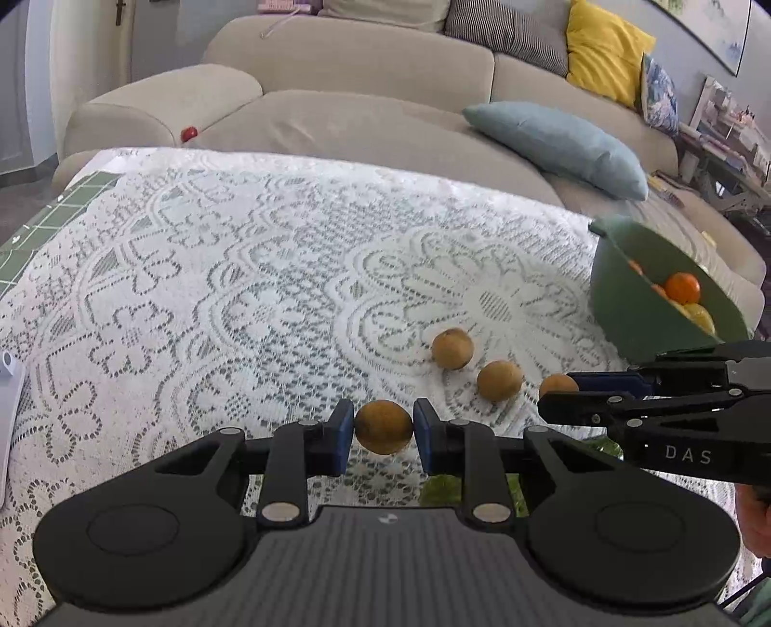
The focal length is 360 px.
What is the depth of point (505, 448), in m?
0.093
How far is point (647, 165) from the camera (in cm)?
113.0
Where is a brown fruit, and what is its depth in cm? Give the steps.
Position in the image: (384, 426)
Edge pixels: (382, 399), (385, 455)
Size in the image = √((385 - 382)² + (455 - 399)²) = 56 px
Physical size ≈ 2.4 cm
Depth = focal length · physical size / size in the image = 360 · 2.4 / 56 = 15.4 cm
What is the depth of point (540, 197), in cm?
57.4
